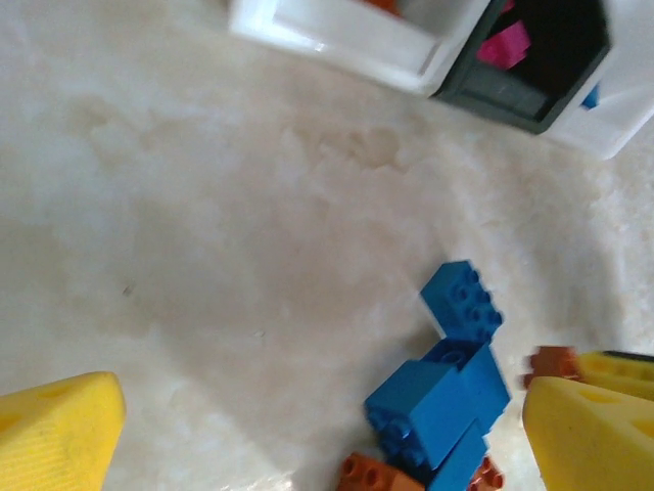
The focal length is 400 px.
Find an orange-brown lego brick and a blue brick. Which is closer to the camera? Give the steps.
Orange-brown lego brick: pixel (362, 473), depth ≈ 17.9 cm
Blue brick: pixel (455, 296), depth ≈ 22.7 cm
Comparison: 17.9 < 22.7
Answer: orange-brown lego brick
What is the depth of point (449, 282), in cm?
23.0
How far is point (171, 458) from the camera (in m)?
0.151
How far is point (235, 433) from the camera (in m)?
0.167
